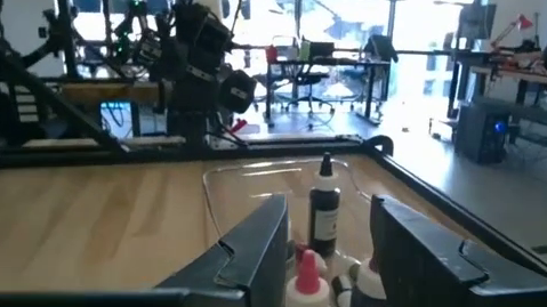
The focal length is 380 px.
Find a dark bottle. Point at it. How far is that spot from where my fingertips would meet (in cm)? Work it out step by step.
Where the fingertips would meet: pixel (338, 215), depth ≈ 10.9 cm
Dark bottle: pixel (324, 192), depth ≈ 41.4 cm
Ahead = object depth − fingertip depth = 41.4 − 10.9 = 30.5 cm
Right of the fingertips ≈ 1.4 cm
Down from the fingertips ≈ 2.6 cm
Total distance = √(ahead² + right² + down²) = √(30.5² + 1.4² + 2.6²) = 30.6 cm
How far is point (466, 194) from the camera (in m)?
2.71
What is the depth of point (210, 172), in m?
0.68
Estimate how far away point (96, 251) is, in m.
0.43
